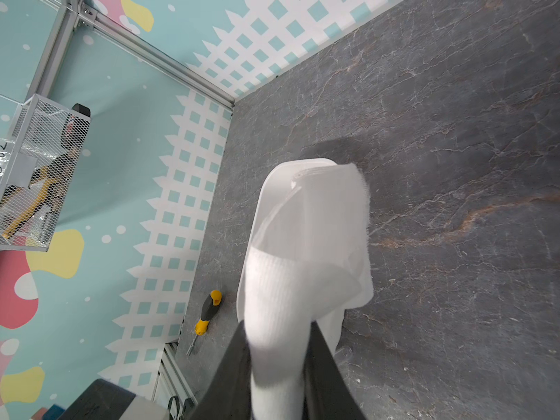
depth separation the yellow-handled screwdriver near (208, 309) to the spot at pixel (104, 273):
7.8 cm
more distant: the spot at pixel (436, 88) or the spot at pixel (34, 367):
the spot at pixel (34, 367)
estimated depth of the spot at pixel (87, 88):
54.8 cm
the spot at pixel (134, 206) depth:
62.8 cm
